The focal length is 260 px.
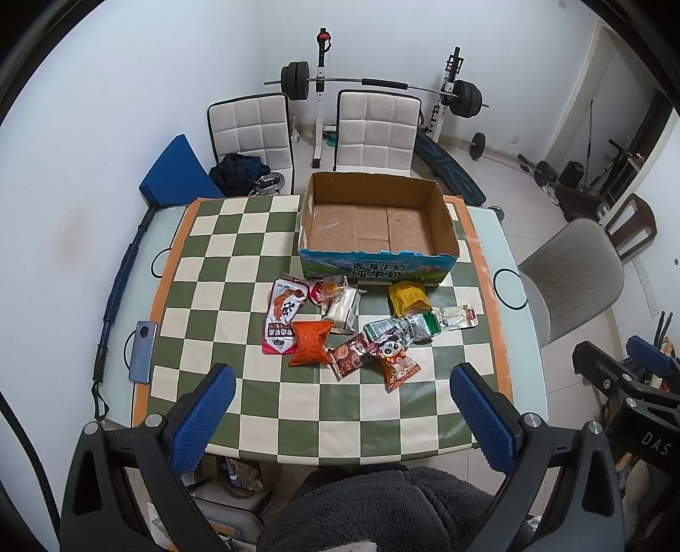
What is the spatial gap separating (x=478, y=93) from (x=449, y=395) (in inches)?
80.09

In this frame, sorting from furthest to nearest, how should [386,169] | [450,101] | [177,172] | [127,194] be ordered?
[450,101] → [386,169] → [177,172] → [127,194]

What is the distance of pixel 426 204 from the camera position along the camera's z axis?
68.5 centimetres

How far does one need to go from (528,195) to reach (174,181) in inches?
108.87

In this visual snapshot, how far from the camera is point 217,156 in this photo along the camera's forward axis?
44.04 inches

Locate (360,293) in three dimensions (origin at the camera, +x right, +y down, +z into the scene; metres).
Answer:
(0.040, 0.011, 0.577)

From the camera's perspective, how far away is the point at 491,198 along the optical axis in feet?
6.088

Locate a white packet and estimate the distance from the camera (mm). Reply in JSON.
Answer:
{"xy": [342, 308], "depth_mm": 536}

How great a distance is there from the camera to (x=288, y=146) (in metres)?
1.140

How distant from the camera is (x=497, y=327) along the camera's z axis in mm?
557

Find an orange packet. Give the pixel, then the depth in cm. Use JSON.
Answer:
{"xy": [311, 342], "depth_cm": 48.7}

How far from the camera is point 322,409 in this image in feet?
1.523

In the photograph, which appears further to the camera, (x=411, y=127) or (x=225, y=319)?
(x=411, y=127)

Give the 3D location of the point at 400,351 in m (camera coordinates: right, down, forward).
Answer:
(0.115, 0.123, 0.489)

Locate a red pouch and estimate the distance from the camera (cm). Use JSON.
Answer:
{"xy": [284, 316], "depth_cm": 54.5}

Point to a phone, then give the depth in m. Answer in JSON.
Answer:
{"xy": [143, 351], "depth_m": 0.482}

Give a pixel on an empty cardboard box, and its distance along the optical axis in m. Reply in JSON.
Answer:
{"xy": [374, 225], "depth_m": 0.669}

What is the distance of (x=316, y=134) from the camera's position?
1941mm

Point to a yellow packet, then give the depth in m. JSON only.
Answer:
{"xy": [409, 298], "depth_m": 0.546}

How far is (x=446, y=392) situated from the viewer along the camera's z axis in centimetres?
48.5

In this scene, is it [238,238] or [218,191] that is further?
[218,191]

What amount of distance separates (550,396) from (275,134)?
6.786 feet

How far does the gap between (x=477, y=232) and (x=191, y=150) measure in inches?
41.79
